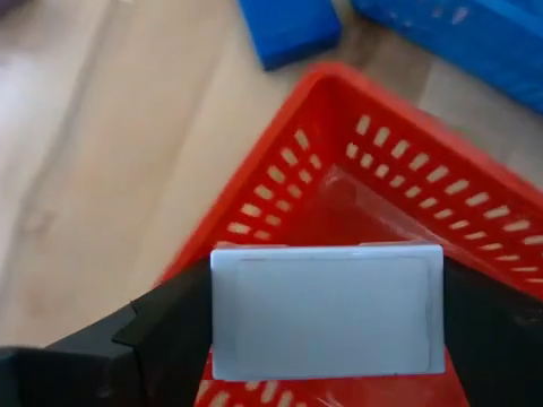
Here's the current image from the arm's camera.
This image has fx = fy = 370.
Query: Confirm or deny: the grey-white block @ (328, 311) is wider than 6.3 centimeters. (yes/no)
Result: No.
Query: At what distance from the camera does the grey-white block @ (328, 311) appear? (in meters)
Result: 0.089 meters.
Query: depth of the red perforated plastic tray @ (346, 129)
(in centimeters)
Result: 11.9 centimeters.
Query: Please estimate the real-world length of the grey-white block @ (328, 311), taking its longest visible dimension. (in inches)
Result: 2.2 inches.
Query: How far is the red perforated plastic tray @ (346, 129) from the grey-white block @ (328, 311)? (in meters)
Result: 0.060 meters.
